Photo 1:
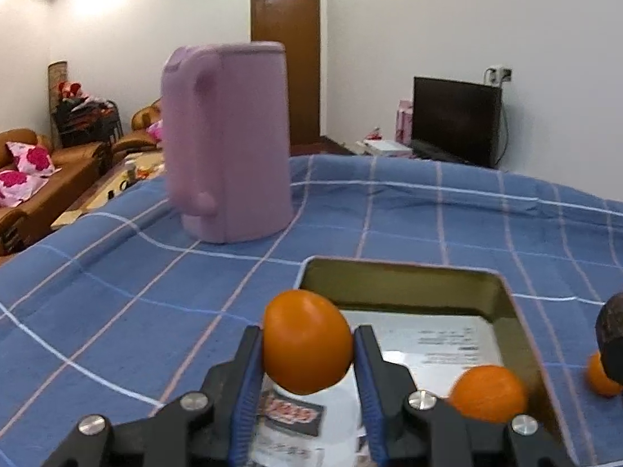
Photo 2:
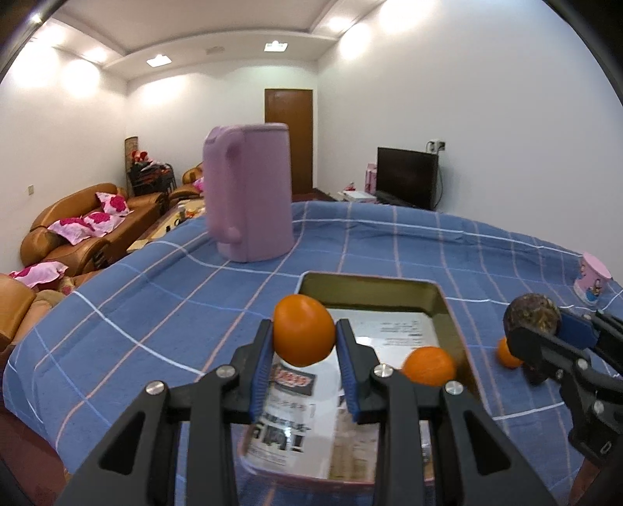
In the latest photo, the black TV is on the right.
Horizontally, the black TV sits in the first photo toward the right.
